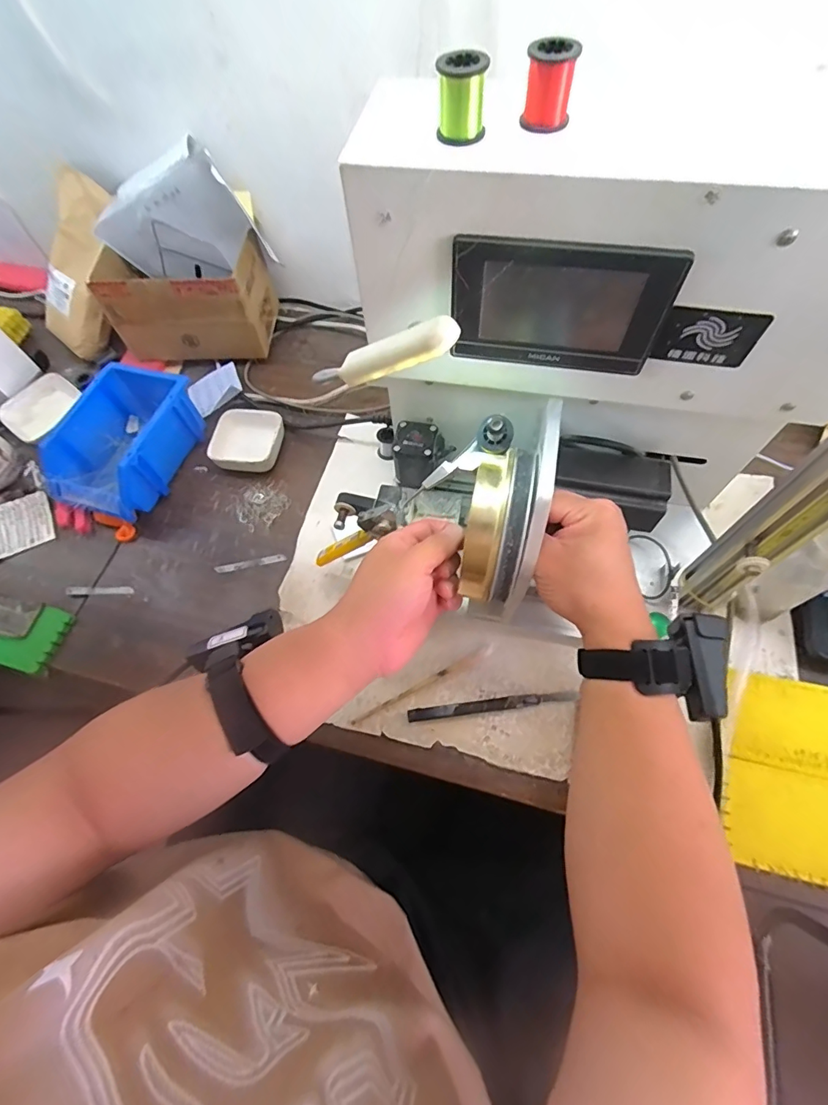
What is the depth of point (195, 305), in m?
0.613
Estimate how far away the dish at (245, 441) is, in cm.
61.3
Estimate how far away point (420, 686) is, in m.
0.466
